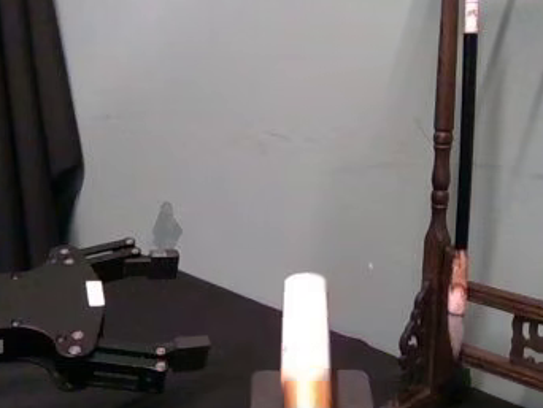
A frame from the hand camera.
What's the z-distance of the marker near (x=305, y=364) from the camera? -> The camera is 16.0 cm from the marker near (x=305, y=364).
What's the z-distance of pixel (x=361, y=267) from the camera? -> The camera is 56.7 cm from pixel (x=361, y=267).
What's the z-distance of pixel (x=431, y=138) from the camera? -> The camera is 49.4 cm from pixel (x=431, y=138).
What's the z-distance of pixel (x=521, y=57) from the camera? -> The camera is 42.4 cm from pixel (x=521, y=57).
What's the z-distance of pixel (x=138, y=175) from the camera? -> The camera is 82.4 cm from pixel (x=138, y=175).
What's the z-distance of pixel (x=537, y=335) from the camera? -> The camera is 38.6 cm from pixel (x=537, y=335).
